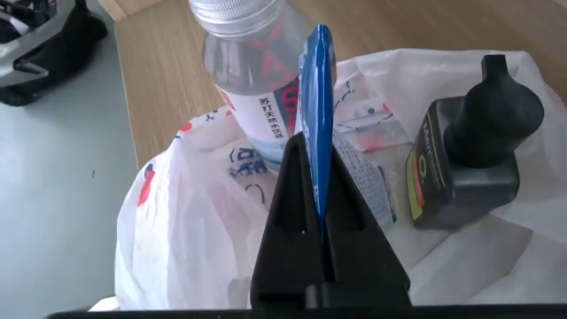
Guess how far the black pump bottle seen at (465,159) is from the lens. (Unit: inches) It's 6.1 inches away.
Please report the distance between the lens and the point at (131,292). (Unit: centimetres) Depth: 18.3 centimetres.
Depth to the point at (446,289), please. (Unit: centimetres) Close to 20.7 centimetres.
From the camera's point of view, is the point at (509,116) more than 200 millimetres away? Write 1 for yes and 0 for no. 0
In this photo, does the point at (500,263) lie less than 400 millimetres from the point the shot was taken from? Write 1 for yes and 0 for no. 1
